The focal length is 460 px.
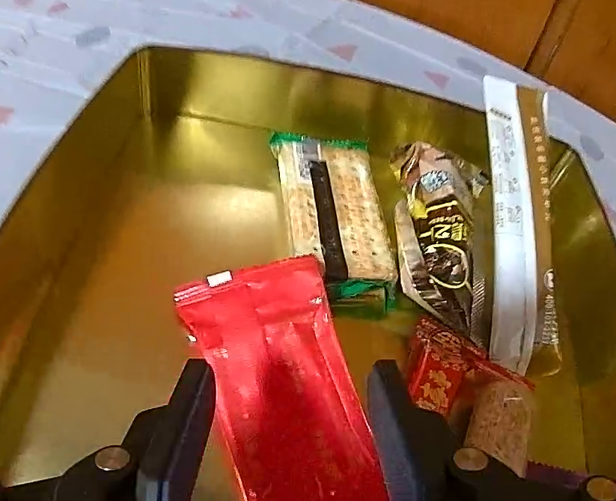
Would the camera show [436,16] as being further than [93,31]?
Yes

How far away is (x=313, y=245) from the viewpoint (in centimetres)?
20.4

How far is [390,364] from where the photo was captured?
0.370 ft

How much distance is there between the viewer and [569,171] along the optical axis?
24.7 cm

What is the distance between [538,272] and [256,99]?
183mm

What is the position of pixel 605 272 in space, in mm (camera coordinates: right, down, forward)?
(157, 11, 206)

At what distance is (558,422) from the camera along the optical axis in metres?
0.20

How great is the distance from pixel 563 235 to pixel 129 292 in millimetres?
245

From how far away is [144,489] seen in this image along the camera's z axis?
0.224 ft

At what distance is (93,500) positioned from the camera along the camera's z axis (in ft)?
0.20

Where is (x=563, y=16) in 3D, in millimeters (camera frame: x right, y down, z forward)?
(269, -243, 383)

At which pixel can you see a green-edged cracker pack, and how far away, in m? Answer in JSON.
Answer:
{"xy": [338, 212], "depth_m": 0.220}

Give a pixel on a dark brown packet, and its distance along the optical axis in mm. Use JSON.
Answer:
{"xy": [439, 242], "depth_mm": 210}

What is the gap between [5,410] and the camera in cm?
15.2

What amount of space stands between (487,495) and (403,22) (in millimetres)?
454

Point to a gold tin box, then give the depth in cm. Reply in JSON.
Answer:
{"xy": [61, 295], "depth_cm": 19.0}

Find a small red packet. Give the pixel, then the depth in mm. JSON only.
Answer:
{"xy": [439, 374], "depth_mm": 183}

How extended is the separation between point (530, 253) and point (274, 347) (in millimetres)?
136

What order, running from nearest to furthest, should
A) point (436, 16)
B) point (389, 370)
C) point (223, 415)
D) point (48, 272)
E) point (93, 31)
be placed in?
point (389, 370), point (223, 415), point (48, 272), point (93, 31), point (436, 16)

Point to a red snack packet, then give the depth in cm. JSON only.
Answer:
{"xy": [293, 407], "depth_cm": 15.8}

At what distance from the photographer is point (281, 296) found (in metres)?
0.18
